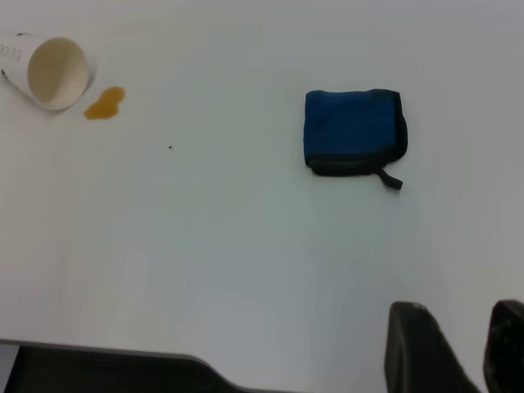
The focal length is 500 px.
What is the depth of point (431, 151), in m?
0.571
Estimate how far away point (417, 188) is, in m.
0.546
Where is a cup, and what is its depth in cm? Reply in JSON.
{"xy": [42, 65], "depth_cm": 61.0}
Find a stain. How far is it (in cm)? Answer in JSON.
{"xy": [104, 108], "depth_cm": 63.3}
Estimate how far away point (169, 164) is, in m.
0.582
